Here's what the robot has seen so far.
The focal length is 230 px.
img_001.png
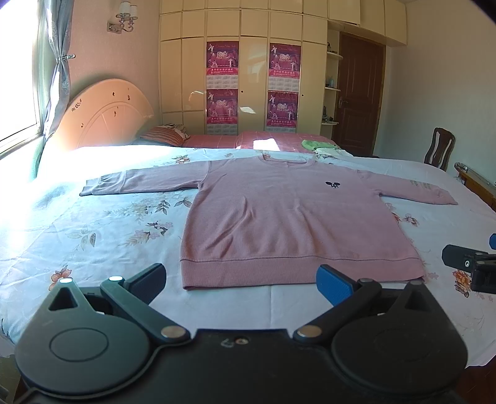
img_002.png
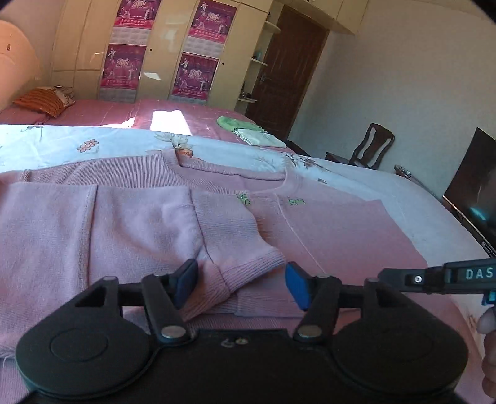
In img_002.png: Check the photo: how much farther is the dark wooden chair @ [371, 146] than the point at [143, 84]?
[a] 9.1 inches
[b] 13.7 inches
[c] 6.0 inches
[b] 13.7 inches
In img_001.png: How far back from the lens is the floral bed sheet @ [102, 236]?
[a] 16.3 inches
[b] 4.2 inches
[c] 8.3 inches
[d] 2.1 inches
[a] 16.3 inches
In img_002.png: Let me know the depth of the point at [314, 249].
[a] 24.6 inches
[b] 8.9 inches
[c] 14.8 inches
[b] 8.9 inches
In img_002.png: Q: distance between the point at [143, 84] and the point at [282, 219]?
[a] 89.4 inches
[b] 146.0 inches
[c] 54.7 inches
[a] 89.4 inches
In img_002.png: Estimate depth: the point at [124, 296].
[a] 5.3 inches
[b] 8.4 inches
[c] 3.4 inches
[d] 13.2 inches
[c] 3.4 inches
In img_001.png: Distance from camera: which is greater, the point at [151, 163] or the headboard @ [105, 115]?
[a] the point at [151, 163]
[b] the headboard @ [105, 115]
[b] the headboard @ [105, 115]
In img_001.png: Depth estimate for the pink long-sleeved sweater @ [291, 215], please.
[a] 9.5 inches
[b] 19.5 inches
[b] 19.5 inches
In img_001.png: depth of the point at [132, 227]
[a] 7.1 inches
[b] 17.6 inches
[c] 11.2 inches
[b] 17.6 inches
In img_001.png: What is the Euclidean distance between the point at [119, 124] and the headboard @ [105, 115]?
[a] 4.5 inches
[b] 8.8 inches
[b] 8.8 inches
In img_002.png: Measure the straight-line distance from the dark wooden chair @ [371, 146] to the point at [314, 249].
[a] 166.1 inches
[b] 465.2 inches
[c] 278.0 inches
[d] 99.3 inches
[d] 99.3 inches
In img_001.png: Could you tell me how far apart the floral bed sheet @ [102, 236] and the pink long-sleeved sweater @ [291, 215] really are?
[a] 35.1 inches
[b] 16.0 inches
[b] 16.0 inches
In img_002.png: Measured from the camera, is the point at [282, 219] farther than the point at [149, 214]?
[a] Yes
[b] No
[a] Yes
